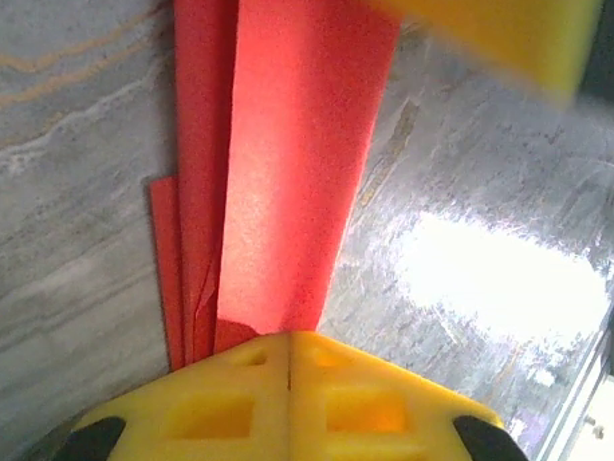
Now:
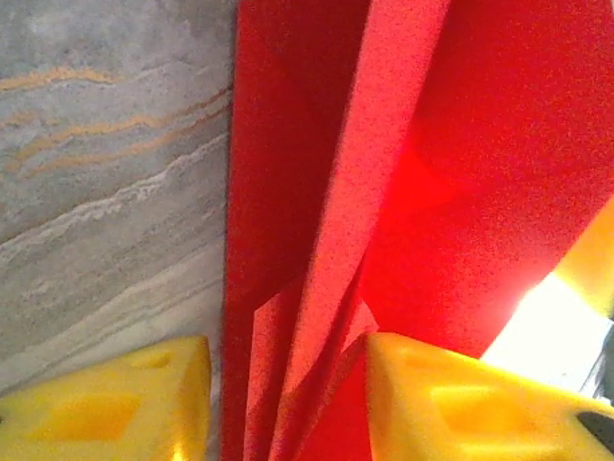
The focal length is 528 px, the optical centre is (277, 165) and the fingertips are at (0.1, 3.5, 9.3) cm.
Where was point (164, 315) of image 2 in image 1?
[68, 327]
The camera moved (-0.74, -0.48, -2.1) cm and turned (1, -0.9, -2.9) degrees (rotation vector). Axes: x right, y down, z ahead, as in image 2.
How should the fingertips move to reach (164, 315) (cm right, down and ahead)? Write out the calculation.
Same point in image 1: (68, 327)
Lens distortion: small
With the camera's turn undone = (68, 327) rotated by (-1, 0.9, 2.9) degrees = (68, 326)
Parallax in x = 68 - 164 = -96 px
Pixels from centre = 68 - 277 = -209 px
Depth = (focal length × move right - pixels from centre × move ahead) / parallax = (528 × (-0.74) - (-209) × (-2.1)) / (-96) = (-390.72 - 438.9) / (-96) = -829.62 / (-96) = 8.6 cm
Right of the camera = (x - centre x) × depth / focal length = (164 - 277) × 8.6 / 528 = -1.8 cm
Down from the camera = (y - centre y) × depth / focal length = (315 - 165) × 8.6 / 528 = 2.4 cm
From the fingertips = (right, down, depth) - fingertips = (-1.8, 2.4, 8.6) - (0.1, 3.5, 9.3) = (-1.9, -1.1, -0.7) cm
Between the fingers? maybe
